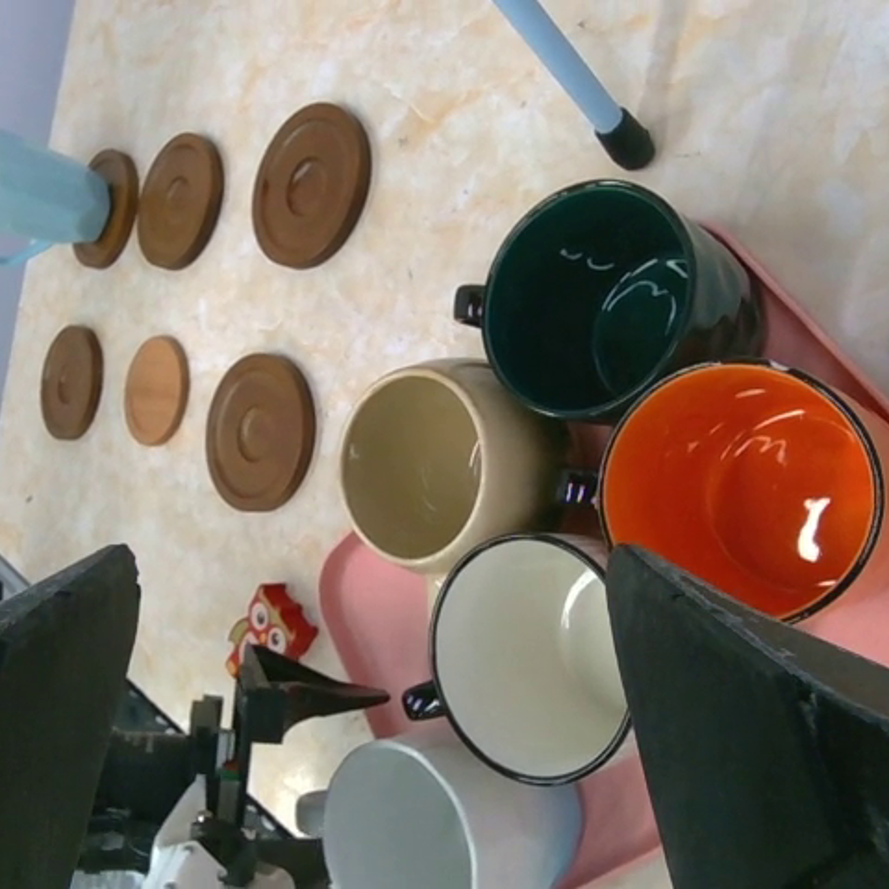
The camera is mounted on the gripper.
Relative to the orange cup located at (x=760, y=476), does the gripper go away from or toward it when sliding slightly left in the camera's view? away from
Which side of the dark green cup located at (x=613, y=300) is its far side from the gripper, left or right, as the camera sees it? right
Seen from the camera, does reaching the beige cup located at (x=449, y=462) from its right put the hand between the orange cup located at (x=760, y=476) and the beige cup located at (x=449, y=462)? yes
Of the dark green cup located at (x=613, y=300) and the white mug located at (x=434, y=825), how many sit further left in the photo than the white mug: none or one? none
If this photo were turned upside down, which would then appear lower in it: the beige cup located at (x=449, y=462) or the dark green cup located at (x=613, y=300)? the dark green cup
